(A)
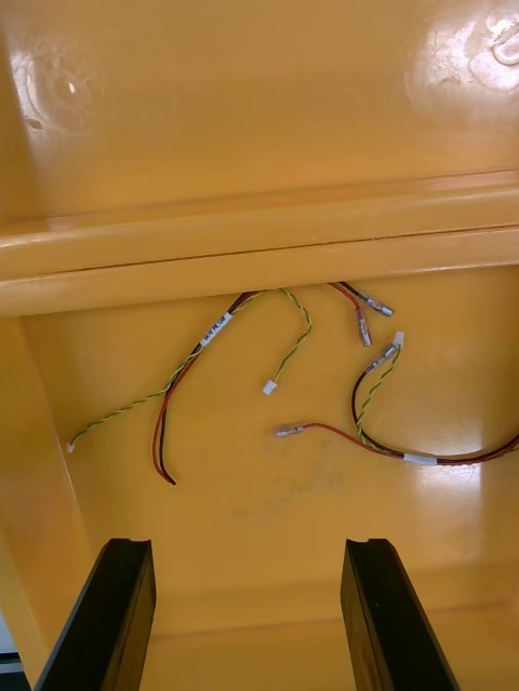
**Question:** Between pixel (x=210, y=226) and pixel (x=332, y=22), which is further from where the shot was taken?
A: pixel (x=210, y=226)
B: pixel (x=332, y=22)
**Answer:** B: pixel (x=332, y=22)

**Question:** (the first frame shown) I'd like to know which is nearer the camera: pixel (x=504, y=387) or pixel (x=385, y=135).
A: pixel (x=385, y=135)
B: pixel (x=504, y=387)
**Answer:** A: pixel (x=385, y=135)

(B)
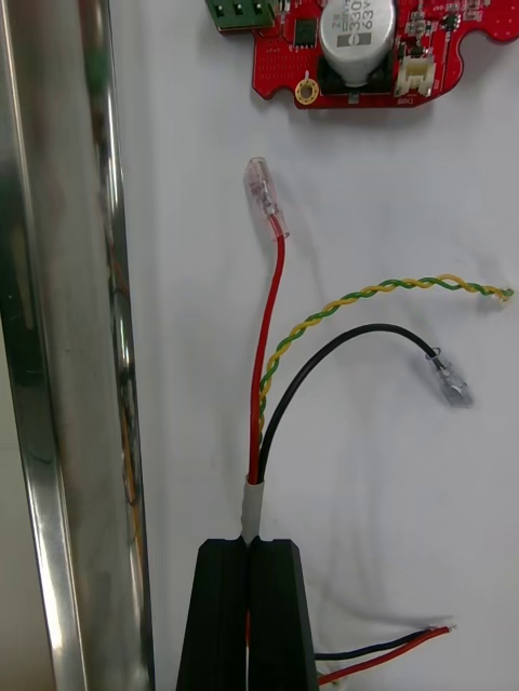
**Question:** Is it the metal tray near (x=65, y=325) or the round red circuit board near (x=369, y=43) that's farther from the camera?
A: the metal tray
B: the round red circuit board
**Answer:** A: the metal tray

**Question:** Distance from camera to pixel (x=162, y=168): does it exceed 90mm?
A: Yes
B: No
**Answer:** A: Yes

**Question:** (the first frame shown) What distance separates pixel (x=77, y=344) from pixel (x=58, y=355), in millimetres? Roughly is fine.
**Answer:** 13mm

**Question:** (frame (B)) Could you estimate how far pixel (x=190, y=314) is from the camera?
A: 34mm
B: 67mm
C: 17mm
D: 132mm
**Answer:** D: 132mm

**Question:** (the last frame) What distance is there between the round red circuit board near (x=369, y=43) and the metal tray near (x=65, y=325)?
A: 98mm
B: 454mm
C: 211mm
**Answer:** A: 98mm

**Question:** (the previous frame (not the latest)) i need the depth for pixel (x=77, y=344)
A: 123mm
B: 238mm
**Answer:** B: 238mm

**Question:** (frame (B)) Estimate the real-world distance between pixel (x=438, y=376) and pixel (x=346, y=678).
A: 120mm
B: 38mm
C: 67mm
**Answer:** A: 120mm

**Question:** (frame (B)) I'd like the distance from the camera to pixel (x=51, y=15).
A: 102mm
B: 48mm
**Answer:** A: 102mm

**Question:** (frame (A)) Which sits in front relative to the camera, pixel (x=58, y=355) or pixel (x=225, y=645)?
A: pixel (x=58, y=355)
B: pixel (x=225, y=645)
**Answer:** A: pixel (x=58, y=355)

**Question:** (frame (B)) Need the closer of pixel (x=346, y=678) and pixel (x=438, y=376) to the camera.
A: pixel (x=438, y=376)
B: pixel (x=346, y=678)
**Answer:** A: pixel (x=438, y=376)

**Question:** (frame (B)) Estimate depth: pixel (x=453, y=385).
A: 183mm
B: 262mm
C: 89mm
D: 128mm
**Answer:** D: 128mm

